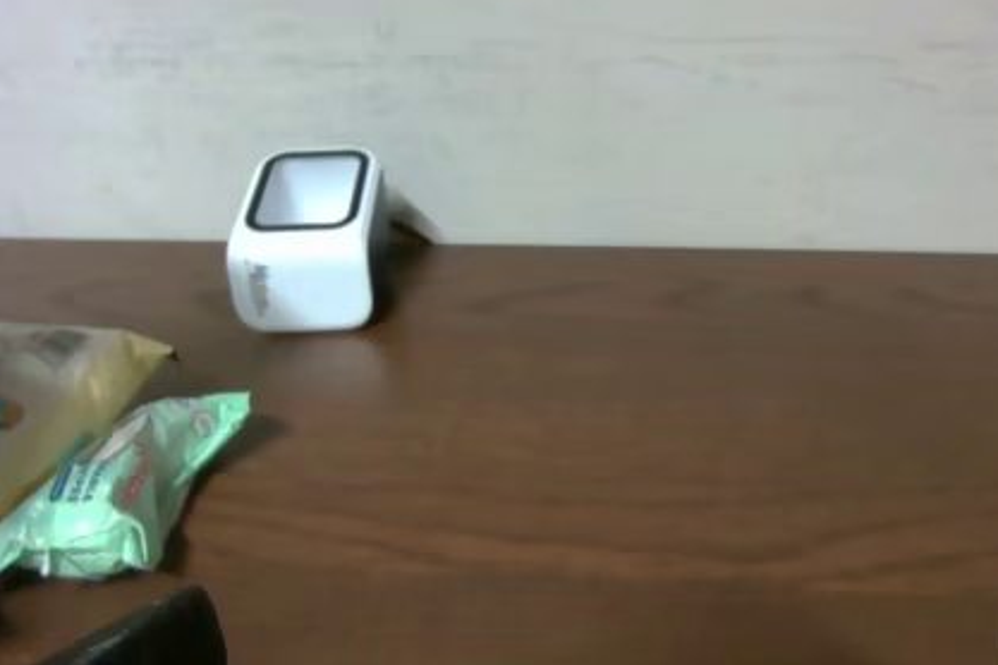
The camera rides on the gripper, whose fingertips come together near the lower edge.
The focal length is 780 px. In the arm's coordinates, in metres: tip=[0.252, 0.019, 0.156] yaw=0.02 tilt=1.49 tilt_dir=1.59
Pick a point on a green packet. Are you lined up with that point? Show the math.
Green packet: at (92, 525)
Where the gripper would land if lowered straight down: below the image
Gap right in the image ≈ -0.205 m
Gap up in the image ≈ 0.168 m
Image right, in the arm's axes = (cos(yaw), sin(yaw)) = (cos(0.02), sin(0.02)) = (1.000, 0.020)
Image up, in the arm's axes = (-sin(yaw), cos(yaw)) = (-0.020, 1.000)
Move = gap right · image right + gap up · image up = -0.205 · (1.000, 0.020) + 0.168 · (-0.020, 1.000) = (-0.208, 0.164) m
Target = tip + move = (0.252, 0.019) + (-0.208, 0.164) = (0.044, 0.183) m
Distance to move = √((-0.208)² + 0.164²) = 0.265 m
Lined up (within 0.02 m)? 0.265 ≥ 0.02, so no
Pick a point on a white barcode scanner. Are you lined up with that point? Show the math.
White barcode scanner: at (309, 230)
Where the gripper would land if lowered straight down: below the image
Gap right in the image ≈ -0.182 m
Gap up in the image ≈ 0.389 m
Image right, in the arm's axes = (cos(yaw), sin(yaw)) = (cos(0.02), sin(0.02)) = (1.000, 0.020)
Image up, in the arm's axes = (-sin(yaw), cos(yaw)) = (-0.020, 1.000)
Move = gap right · image right + gap up · image up = -0.182 · (1.000, 0.020) + 0.389 · (-0.020, 1.000) = (-0.190, 0.385) m
Target = tip + move = (0.252, 0.019) + (-0.190, 0.385) = (0.062, 0.404) m
Distance to move = √((-0.190)² + 0.385²) = 0.429 m
Lined up (within 0.02 m)? 0.429 ≥ 0.02, so no
